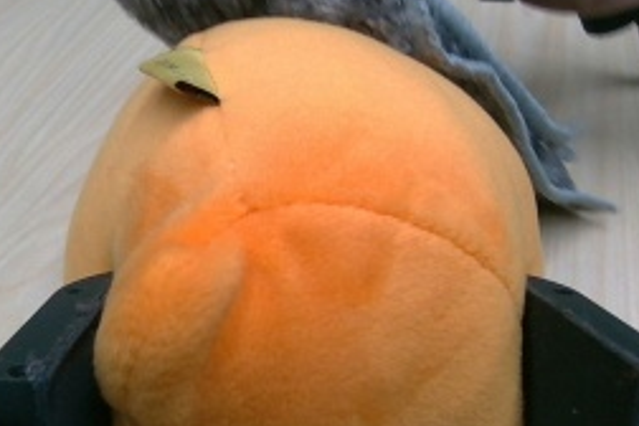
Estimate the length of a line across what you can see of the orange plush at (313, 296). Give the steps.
Physical size ≈ 5.9 cm
Endpoints: (110, 296), (521, 296)
Size in the image = 521 - 110 = 411 px
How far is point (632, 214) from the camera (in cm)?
21.5
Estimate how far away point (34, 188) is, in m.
0.253
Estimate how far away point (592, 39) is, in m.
0.303
